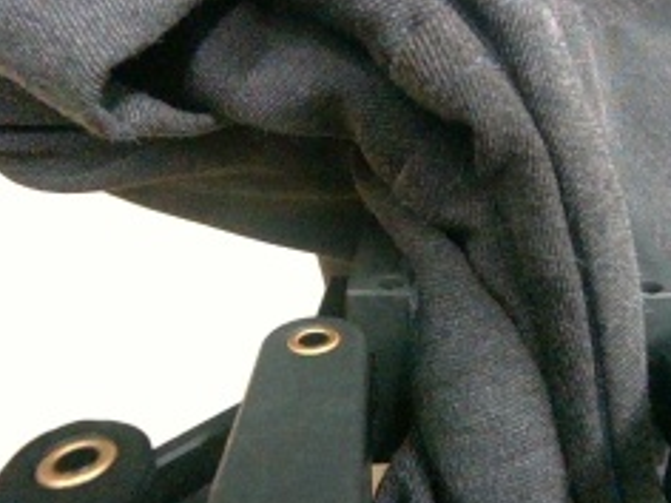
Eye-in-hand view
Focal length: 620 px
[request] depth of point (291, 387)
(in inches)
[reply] 2.7 inches
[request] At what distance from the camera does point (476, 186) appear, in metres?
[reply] 0.077 metres
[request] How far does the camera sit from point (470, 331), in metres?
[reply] 0.077 metres
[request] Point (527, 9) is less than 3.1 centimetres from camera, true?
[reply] no
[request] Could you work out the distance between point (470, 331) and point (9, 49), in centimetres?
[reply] 6.5 centimetres
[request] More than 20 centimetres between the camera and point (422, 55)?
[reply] no
